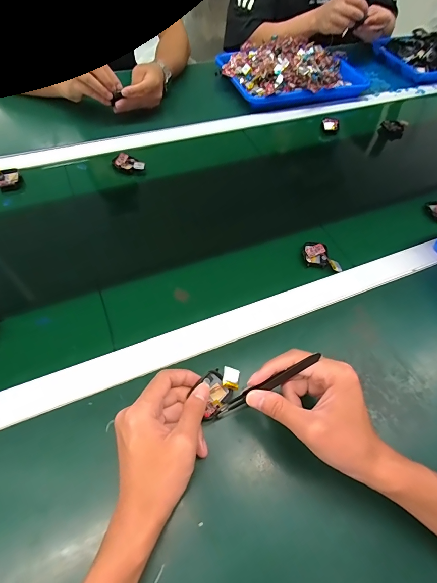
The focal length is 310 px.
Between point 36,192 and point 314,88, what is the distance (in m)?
0.631

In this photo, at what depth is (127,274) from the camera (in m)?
0.928

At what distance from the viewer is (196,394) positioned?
315 millimetres

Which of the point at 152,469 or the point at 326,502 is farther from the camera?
the point at 326,502

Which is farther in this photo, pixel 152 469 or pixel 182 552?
pixel 182 552

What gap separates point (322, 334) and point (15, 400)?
0.387 meters

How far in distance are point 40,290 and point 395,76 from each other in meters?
1.124

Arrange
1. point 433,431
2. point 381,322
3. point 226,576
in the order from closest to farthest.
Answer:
1. point 226,576
2. point 433,431
3. point 381,322

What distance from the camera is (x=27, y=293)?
0.820 meters

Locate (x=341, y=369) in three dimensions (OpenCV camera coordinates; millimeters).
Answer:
(111, 70, 279)

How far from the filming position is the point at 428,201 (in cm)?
56.4

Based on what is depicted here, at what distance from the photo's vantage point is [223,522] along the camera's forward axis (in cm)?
29.6

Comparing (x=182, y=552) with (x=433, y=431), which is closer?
(x=182, y=552)

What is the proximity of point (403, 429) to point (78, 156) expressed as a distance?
661 mm

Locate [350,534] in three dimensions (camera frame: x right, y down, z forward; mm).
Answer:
(130, 239, 305)

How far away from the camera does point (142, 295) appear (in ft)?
1.396

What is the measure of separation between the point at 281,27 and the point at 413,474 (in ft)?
3.412

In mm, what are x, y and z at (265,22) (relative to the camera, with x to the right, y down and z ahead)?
(132, -757, 877)

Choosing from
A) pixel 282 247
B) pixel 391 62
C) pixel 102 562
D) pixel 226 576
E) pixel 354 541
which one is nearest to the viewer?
pixel 102 562

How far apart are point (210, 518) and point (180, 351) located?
0.248m

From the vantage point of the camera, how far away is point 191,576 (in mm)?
274

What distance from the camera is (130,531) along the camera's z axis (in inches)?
9.55

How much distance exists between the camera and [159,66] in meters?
0.666
